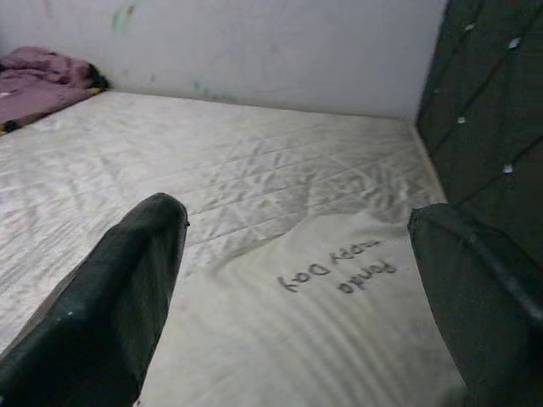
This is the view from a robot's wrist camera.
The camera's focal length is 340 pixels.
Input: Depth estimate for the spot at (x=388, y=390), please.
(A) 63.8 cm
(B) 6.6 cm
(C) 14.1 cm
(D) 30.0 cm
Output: (D)
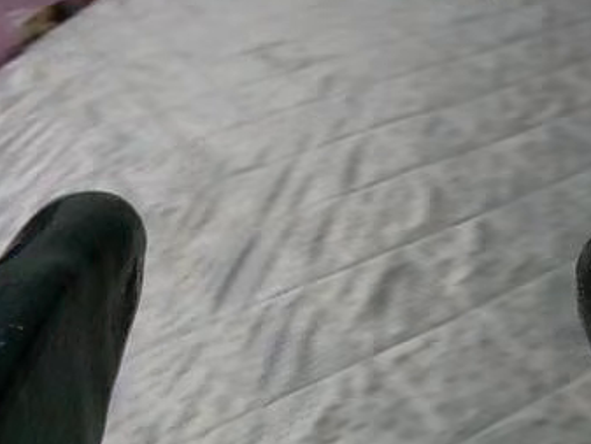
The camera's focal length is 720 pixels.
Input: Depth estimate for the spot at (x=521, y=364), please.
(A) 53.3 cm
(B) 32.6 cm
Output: (A)
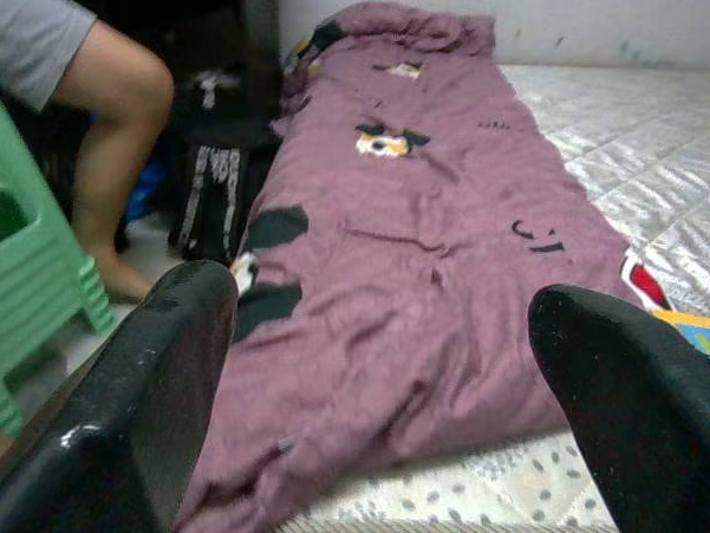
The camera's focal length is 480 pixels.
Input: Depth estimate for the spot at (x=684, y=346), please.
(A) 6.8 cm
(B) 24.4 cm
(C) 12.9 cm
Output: (A)
